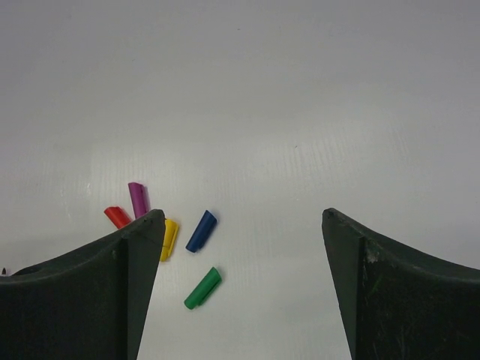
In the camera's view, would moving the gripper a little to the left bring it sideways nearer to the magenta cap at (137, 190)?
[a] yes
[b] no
[a]
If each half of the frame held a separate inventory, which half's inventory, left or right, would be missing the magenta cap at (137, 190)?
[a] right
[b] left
[a]
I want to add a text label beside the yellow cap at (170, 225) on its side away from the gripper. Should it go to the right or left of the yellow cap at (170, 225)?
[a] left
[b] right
[a]
